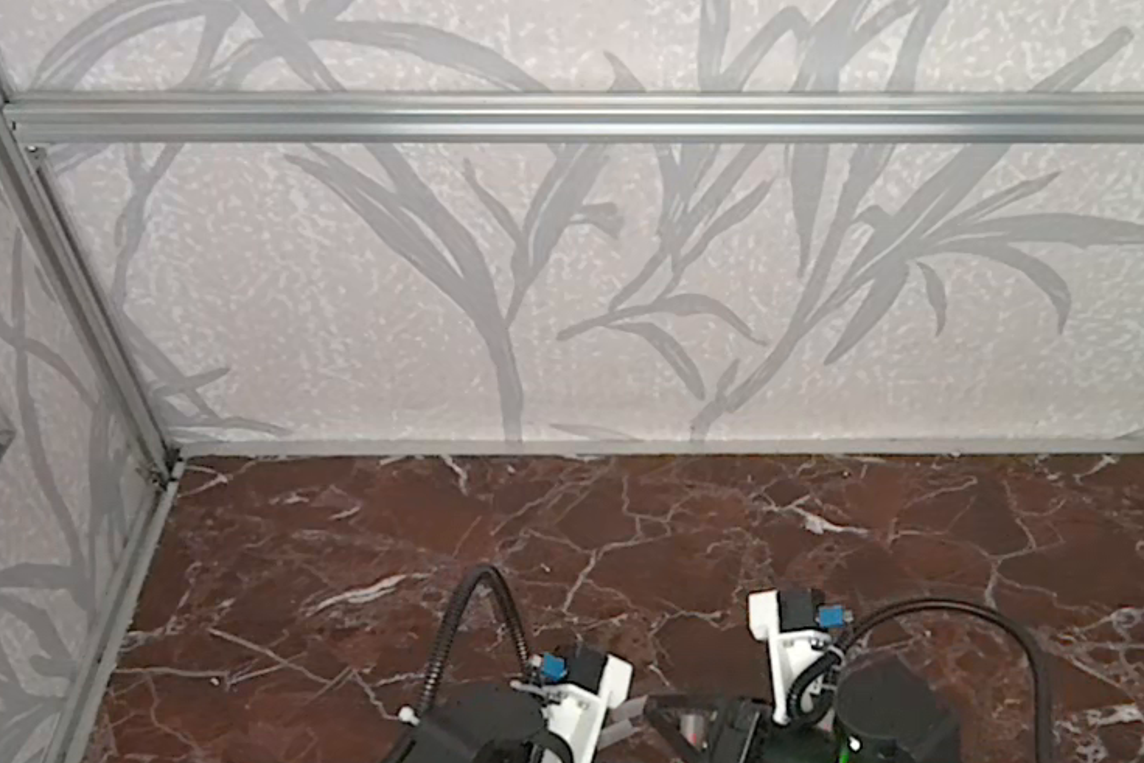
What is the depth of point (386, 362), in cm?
119.6
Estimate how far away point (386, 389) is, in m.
1.223
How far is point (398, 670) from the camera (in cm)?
106.0
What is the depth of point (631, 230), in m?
1.081
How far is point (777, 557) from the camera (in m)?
1.153
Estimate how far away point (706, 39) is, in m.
0.939
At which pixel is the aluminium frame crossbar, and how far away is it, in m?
(44, 123), 0.953 m
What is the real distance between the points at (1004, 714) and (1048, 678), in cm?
7.0
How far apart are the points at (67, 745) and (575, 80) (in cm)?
75.5
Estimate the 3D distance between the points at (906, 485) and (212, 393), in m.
0.746
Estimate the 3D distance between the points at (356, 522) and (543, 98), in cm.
46.4
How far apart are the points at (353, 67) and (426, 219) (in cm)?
15.1
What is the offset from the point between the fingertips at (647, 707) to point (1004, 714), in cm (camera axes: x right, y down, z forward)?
32.1, 3.4, 20.9
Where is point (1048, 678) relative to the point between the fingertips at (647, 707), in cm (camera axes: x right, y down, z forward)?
37.3, 0.6, 24.6
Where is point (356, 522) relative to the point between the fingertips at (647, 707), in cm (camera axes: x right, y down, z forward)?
-30.1, -14.1, 35.9
